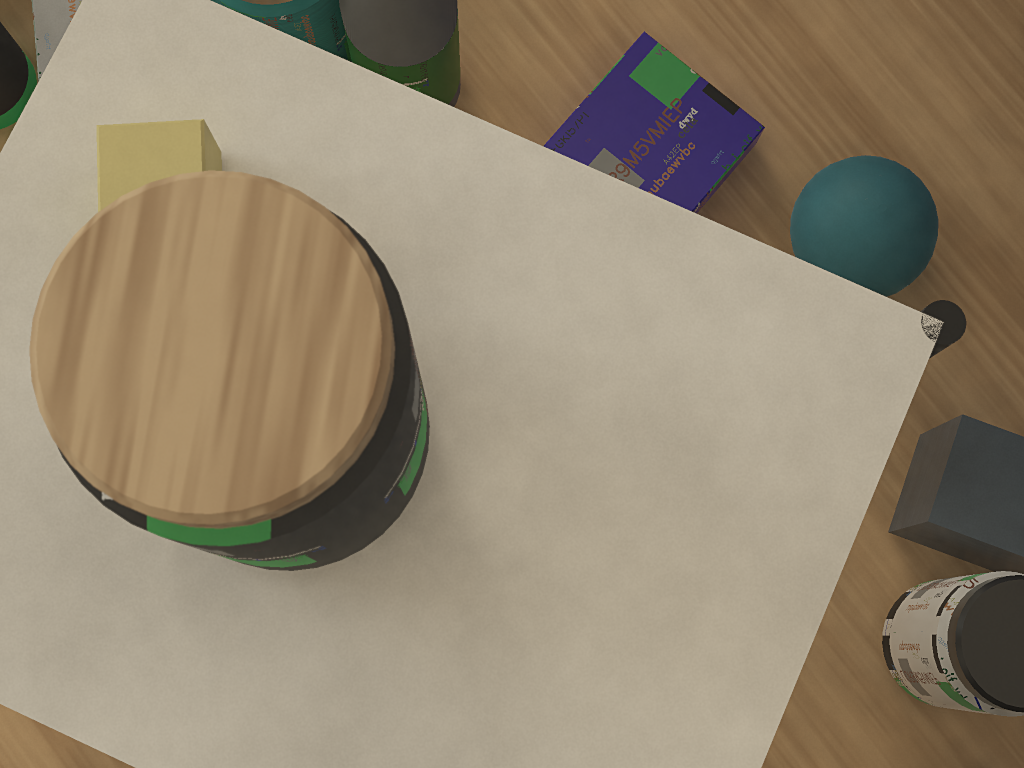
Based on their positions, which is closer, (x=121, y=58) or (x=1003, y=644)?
(x=121, y=58)

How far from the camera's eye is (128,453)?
0.31 metres

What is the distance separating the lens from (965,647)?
2.038ft

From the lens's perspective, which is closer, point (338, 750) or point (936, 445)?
point (338, 750)

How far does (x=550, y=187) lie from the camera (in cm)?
46.5

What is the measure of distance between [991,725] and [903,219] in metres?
0.25

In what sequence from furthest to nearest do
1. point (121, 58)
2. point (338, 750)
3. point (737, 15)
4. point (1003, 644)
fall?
point (737, 15) > point (1003, 644) > point (121, 58) > point (338, 750)

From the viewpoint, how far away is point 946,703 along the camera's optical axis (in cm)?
67.8

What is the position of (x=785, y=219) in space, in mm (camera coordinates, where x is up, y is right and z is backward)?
(85, 142, -771)

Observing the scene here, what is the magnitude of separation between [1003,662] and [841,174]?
0.24 m

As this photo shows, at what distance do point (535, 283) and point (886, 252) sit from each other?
0.973ft

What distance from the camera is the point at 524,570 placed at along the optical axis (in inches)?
17.51

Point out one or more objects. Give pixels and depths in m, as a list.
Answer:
- jar (232,371): 0.312 m
- ball (866,223): 0.699 m

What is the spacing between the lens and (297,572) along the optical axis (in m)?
0.44

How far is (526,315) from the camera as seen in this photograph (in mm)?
458

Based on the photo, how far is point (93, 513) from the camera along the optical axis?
1.461 ft

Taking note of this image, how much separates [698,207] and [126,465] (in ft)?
1.60

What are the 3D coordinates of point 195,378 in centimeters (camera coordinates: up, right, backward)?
(0.1, -6.6, -31.2)
